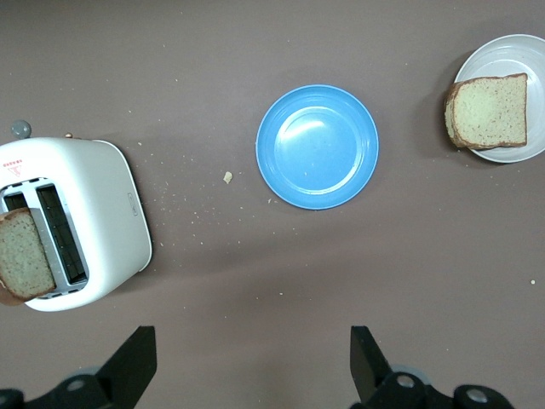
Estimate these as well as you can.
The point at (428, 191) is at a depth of 56.6 cm.
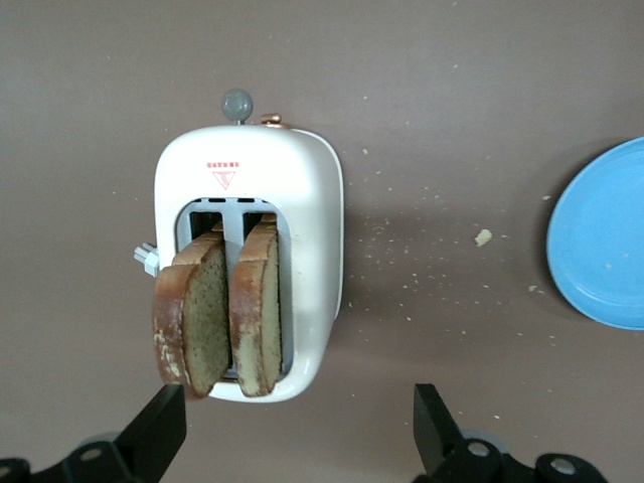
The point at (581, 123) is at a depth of 38.6 cm.
